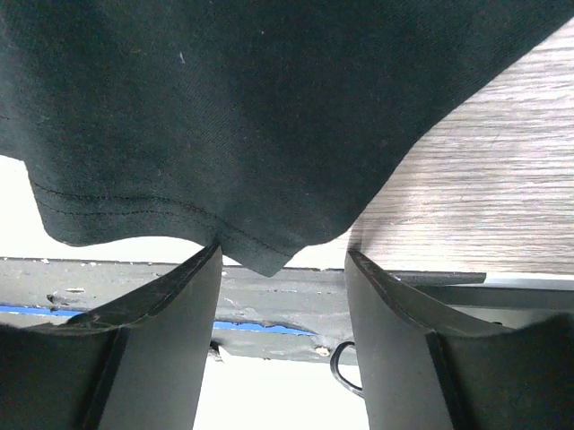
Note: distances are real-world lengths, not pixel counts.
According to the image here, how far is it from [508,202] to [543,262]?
1.54 inches

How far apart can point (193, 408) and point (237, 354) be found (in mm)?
141

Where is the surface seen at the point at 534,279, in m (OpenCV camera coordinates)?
(0.100, 0.027, 0.142)

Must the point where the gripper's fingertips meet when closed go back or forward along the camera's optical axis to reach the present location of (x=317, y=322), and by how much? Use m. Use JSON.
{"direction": "forward", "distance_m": 0.045}

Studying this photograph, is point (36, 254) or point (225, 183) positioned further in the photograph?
point (36, 254)

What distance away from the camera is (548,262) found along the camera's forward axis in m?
0.132

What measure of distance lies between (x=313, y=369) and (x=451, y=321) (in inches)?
7.51

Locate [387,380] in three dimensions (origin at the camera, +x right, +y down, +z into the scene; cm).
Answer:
(2.4, 4.0, 8.4)

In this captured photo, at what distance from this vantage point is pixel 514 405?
44mm

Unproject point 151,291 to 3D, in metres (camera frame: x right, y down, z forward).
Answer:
(-0.036, 0.020, 0.093)

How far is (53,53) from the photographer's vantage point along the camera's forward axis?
0.080m

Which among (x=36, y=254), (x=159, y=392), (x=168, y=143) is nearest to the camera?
(x=159, y=392)

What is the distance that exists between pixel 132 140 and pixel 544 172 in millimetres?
123

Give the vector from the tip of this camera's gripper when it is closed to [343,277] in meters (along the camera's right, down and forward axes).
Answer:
(0.028, 0.011, 0.011)

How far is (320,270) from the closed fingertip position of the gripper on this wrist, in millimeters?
21

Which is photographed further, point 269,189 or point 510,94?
point 269,189

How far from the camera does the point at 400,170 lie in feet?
0.363

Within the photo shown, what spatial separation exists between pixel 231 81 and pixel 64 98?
0.138ft

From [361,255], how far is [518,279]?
0.069 meters

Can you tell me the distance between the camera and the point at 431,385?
0.062 m

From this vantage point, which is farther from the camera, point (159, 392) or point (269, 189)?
point (269, 189)

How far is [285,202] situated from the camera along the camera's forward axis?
120 millimetres

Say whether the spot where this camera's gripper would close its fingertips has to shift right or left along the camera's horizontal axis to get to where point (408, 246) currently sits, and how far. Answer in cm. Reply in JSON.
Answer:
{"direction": "right", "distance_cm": 5.0}

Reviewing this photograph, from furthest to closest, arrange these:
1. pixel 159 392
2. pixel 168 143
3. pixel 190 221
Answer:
pixel 190 221
pixel 168 143
pixel 159 392

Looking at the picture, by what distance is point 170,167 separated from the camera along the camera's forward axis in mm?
115

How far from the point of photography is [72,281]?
0.672 feet

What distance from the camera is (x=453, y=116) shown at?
94 mm
